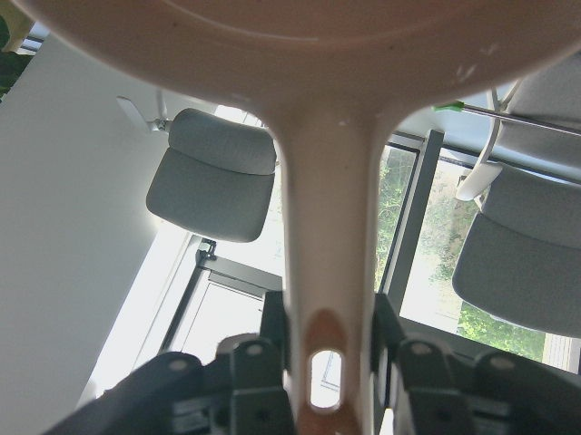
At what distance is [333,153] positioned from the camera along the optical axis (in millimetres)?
123

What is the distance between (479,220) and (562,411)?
3.836ft

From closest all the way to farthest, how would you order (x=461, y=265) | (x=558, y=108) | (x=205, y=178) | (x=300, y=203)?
(x=300, y=203), (x=558, y=108), (x=461, y=265), (x=205, y=178)

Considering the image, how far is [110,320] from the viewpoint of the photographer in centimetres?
185.1

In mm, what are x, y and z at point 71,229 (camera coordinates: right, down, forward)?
(-1006, 60, 1889)

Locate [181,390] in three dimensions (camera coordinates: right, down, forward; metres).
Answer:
(-0.025, 0.038, 0.092)

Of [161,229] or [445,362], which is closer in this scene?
[445,362]

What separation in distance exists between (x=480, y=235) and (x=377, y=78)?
1135 millimetres

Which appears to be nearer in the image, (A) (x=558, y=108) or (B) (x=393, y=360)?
(B) (x=393, y=360)

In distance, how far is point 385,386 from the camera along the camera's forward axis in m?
0.116

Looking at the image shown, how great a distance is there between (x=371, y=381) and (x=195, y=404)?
64 mm

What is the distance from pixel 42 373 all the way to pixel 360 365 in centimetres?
205.5

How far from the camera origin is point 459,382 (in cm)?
9.9

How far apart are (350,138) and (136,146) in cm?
209.1

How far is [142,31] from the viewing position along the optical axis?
0.428ft

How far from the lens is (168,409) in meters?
0.091

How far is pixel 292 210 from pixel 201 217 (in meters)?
1.780

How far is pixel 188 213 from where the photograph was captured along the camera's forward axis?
1.859 m

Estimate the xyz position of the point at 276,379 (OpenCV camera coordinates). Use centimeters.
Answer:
(-0.4, 3.5, 9.0)

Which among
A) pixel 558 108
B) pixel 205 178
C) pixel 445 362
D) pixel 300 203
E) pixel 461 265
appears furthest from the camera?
pixel 205 178

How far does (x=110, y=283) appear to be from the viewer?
187.9 centimetres

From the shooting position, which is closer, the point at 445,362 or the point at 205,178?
the point at 445,362

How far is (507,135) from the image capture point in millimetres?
1128
